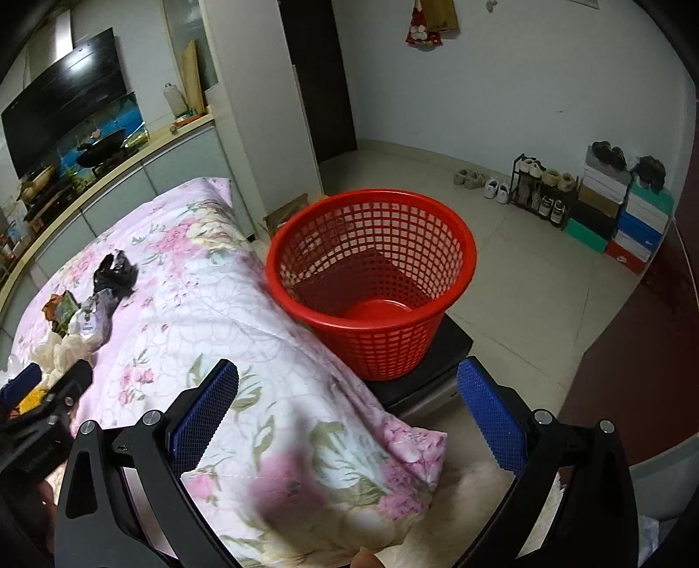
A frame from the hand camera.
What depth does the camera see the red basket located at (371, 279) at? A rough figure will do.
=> About 0.41 m from the camera.
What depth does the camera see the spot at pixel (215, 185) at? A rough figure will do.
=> About 0.50 m from the camera.
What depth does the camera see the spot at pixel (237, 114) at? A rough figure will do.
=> About 0.81 m from the camera.
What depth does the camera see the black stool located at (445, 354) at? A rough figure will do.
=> About 0.36 m from the camera.
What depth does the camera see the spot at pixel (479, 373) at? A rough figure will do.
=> About 0.09 m from the camera.
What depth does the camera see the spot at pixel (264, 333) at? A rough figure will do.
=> About 0.18 m from the camera.
